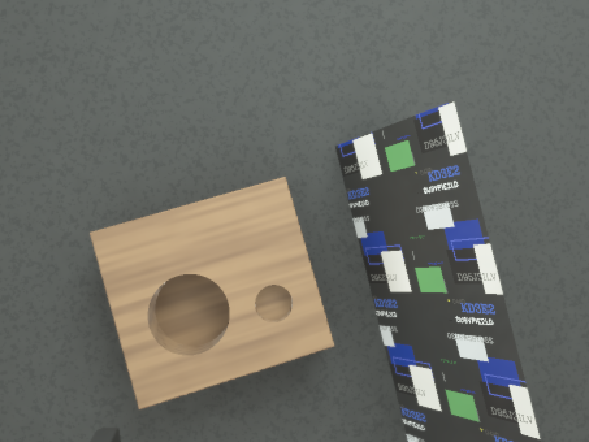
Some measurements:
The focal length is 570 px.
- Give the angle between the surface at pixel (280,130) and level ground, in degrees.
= 0
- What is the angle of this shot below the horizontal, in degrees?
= 86
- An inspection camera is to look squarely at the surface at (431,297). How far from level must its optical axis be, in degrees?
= 25
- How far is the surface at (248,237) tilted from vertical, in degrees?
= 90
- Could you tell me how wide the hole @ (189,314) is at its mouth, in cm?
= 3
